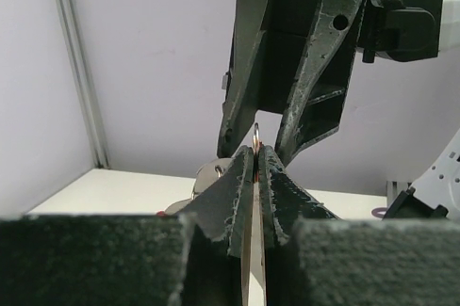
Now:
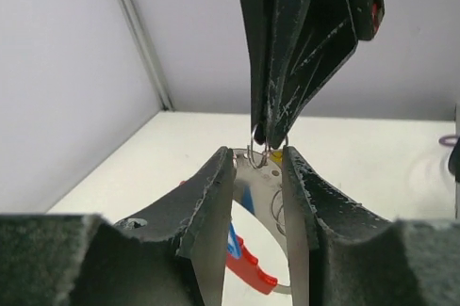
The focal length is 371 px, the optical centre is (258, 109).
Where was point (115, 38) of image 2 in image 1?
[58, 88]
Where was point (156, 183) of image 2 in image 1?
hidden
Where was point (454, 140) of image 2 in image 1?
[384, 211]
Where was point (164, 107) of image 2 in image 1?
[99, 165]
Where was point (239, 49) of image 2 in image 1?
[186, 112]
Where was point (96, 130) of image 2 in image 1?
[19, 182]
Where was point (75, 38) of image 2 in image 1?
[15, 82]
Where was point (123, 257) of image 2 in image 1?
on the gripper
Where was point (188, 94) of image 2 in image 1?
[128, 153]
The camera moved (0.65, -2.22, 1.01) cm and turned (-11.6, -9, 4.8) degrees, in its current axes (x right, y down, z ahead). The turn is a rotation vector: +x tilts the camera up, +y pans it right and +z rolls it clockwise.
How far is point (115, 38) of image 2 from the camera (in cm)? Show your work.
Same point in image 1: (58, 88)
Lens distortion: small
Without the rotation = (58, 88) rotated by (11.6, 9, -4.8) degrees = (120, 29)
Parallax in y = 29 - 38 = -9 px, too small to triangulate
Depth by eye: about 88.7 cm
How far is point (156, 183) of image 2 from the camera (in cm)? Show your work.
Same point in image 1: hidden, so can't triangulate
Depth by eye: about 71.3 cm
